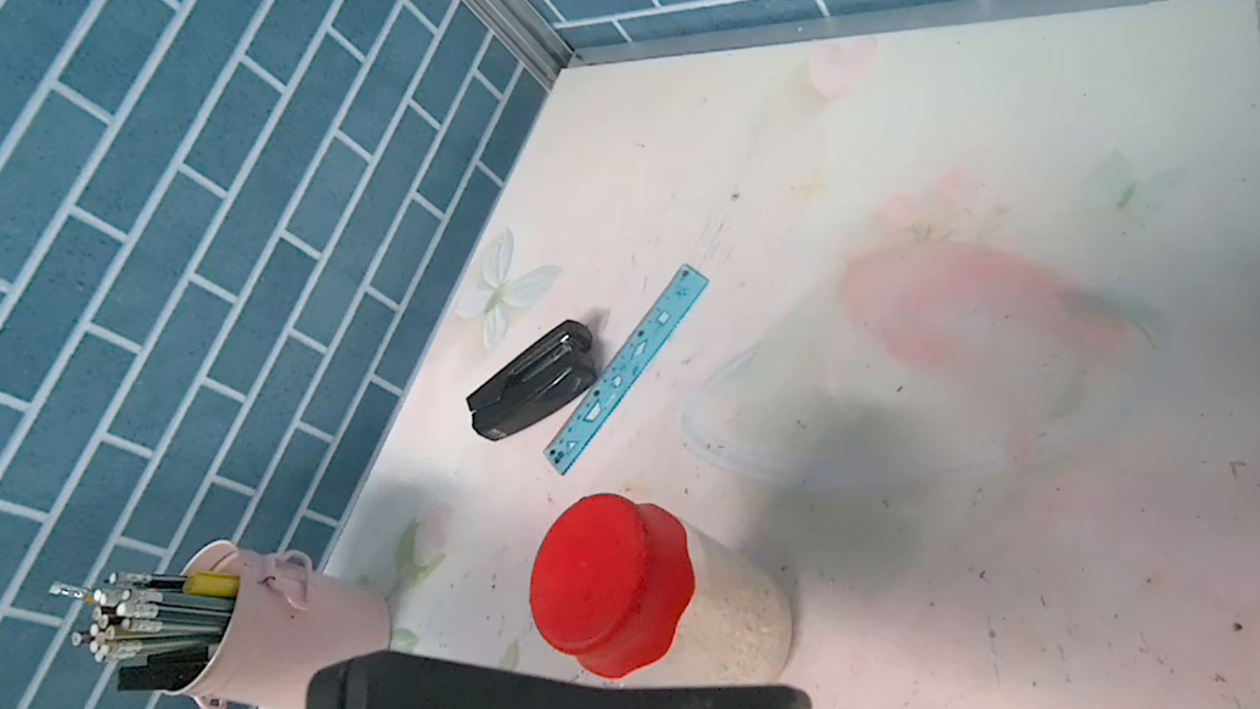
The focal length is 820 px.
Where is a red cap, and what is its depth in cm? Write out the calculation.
Location: (614, 556)
Opposite edges: (538, 555), (681, 612)
Size in the image = √((681 − 538)² + (612 − 555)²) = 154 px
Physical size ≈ 6.8 cm
Depth = focal length × physical size ÷ size in the image = 820 × 6.8 ÷ 154 = 36.2 cm
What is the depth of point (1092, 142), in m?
0.448
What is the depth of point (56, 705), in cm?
60.4
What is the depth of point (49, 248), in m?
0.553
